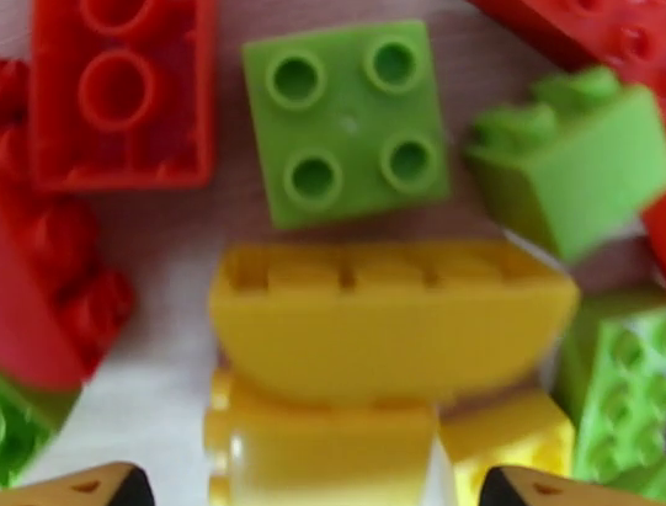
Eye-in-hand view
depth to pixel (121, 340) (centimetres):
11.0
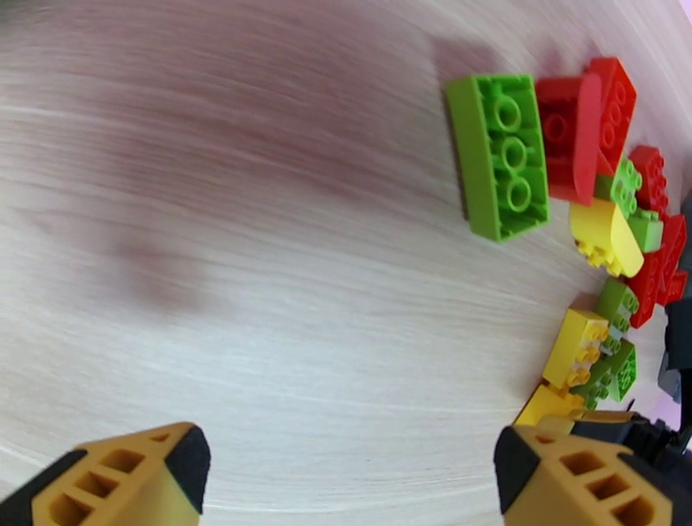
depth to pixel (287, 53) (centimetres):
10.7
